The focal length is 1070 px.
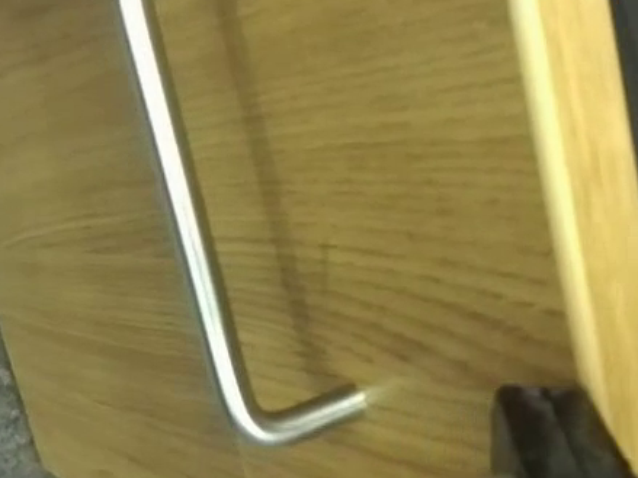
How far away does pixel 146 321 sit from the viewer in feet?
1.709

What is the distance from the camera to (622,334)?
18.2cm

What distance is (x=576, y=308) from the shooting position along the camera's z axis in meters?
0.179

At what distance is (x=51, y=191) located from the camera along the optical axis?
0.593 meters

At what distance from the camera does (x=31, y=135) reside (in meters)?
0.595

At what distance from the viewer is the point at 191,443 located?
52.1cm

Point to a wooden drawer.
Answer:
(410, 116)

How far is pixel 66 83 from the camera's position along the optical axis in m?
0.521

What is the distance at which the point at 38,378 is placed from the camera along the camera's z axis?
2.479 ft
